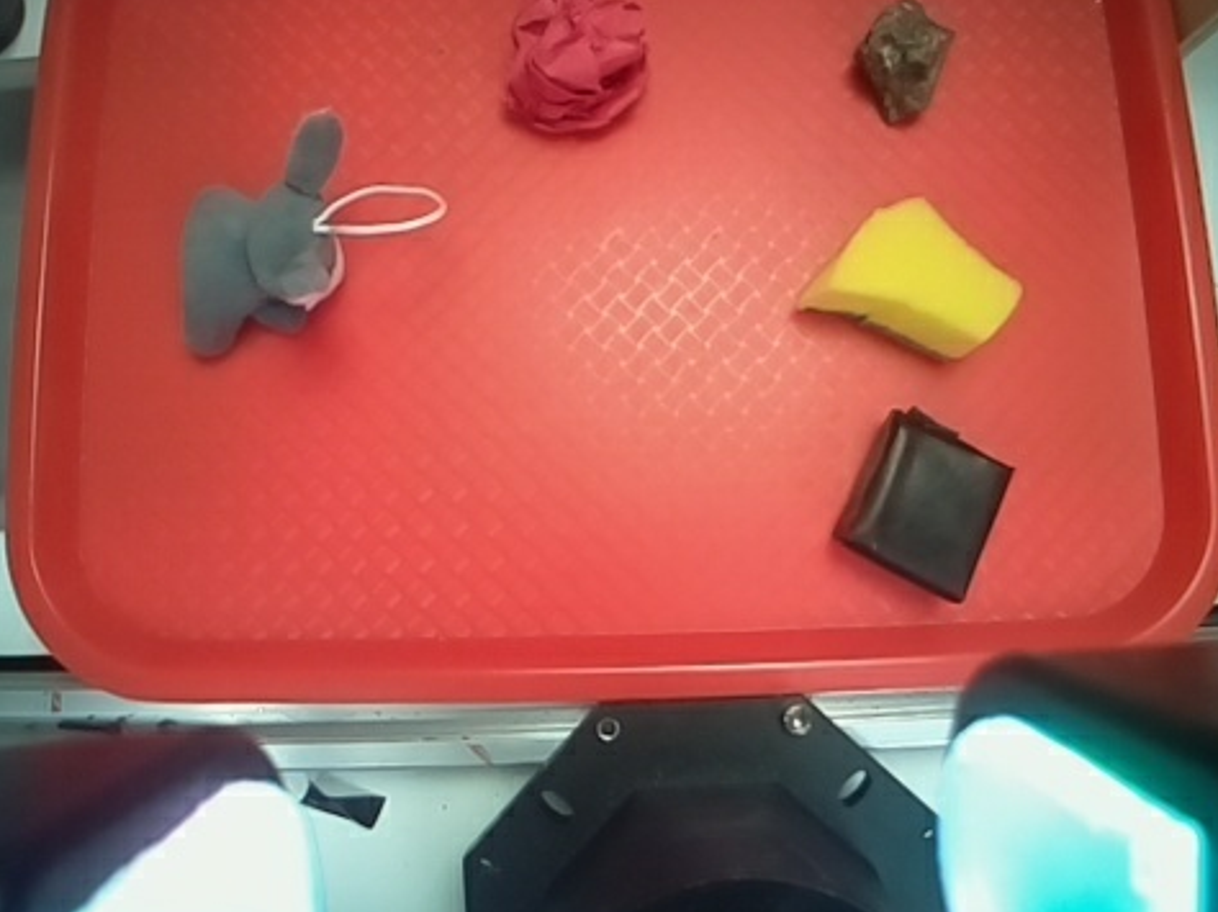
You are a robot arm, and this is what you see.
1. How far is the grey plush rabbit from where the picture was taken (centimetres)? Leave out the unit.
26.4
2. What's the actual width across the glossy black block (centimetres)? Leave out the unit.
4.5
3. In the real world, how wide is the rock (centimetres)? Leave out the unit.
3.1
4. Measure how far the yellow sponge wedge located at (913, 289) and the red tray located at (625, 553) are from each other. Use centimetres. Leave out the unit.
12.8
